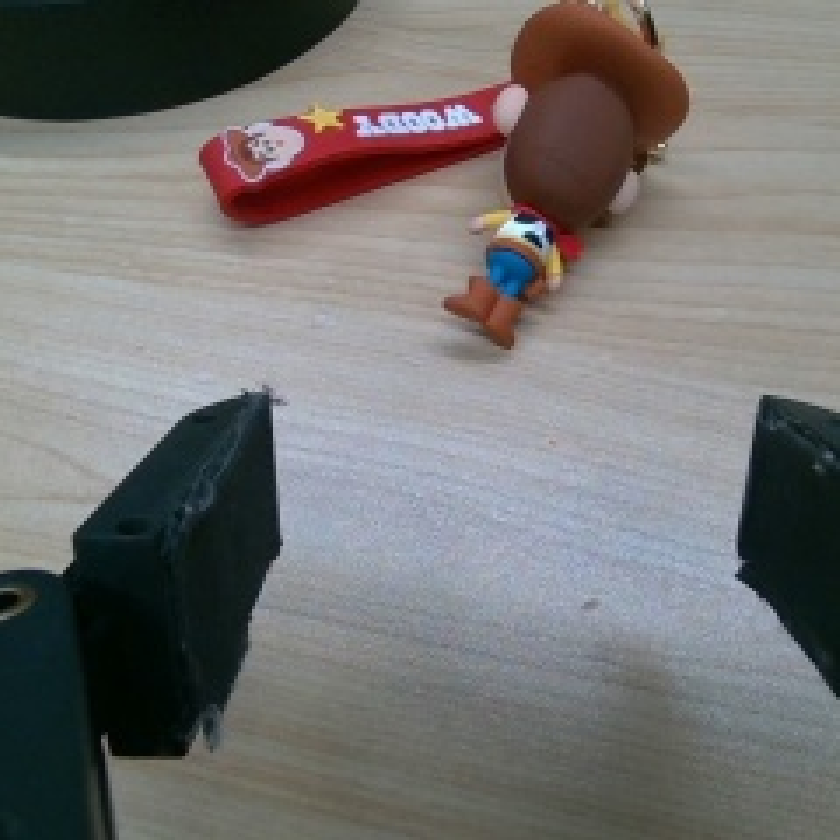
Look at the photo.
In this image, the depth of the brown cowboy-hatted figurine keychain at (593, 96) is roughly 6 in.
The red strap at (285, 166) is at a depth of 6 in.
The distance separating the brown cowboy-hatted figurine keychain at (593, 96) and the red strap at (285, 166) is roughly 3 in.
